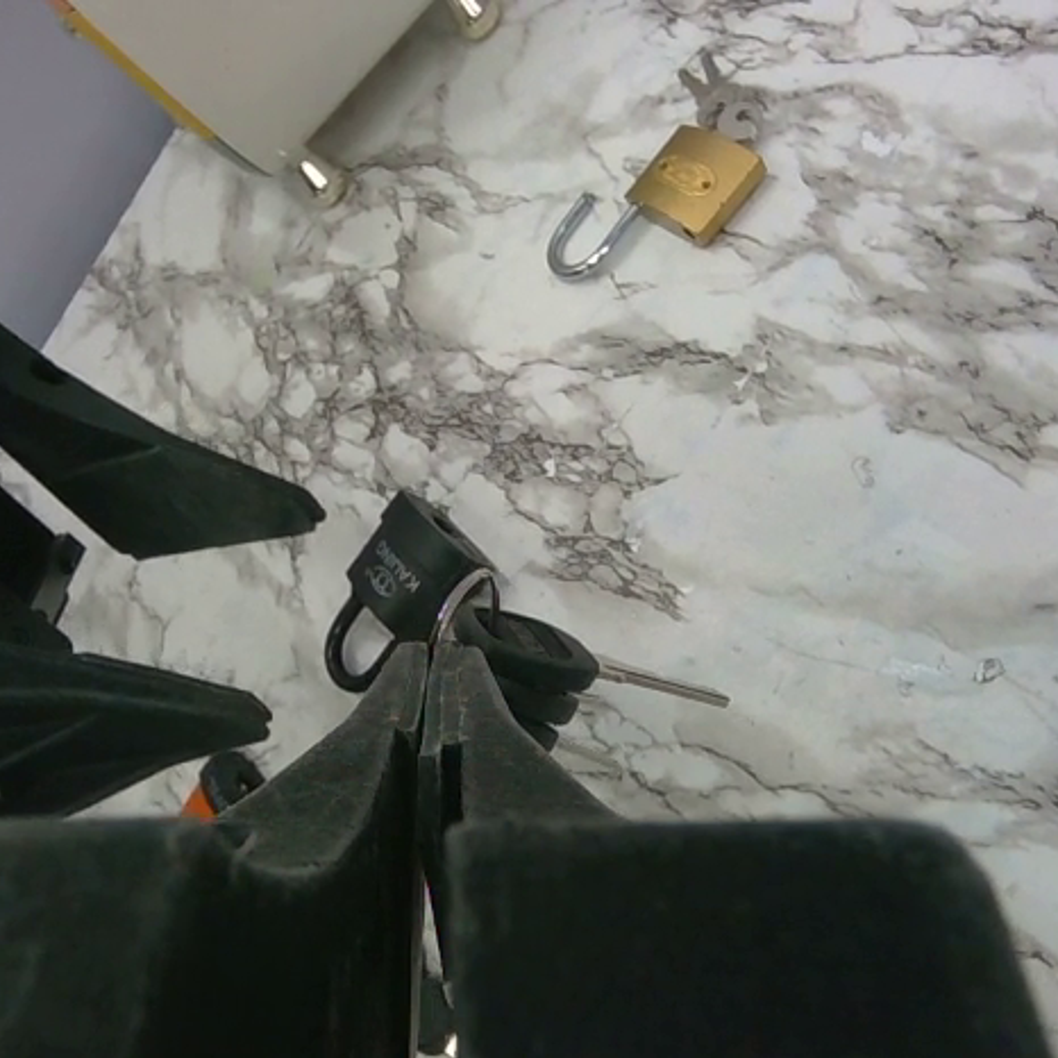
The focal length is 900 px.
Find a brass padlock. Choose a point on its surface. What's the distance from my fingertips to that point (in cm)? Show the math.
Where the fingertips would meet: at (435, 659), depth ≈ 14.9 cm
Brass padlock: at (702, 175), depth ≈ 36.8 cm
Forward = object depth - fingertip depth = 36.8 - 14.9 = 21.9 cm
Right of the fingertips ≈ 10.0 cm
Down from the fingertips ≈ -17.3 cm
Straight-line distance = √(forward² + right² + down²) = √(21.9² + 10.0² + (-17.3)²) = 29.6 cm
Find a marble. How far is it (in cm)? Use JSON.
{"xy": [847, 464], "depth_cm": 31.8}
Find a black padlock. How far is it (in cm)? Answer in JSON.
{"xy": [418, 555], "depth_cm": 37.7}
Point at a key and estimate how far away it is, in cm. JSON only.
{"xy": [530, 652], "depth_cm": 16.6}
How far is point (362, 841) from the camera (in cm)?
7.0
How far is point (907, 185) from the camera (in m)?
0.336
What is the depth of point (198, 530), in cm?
25.5
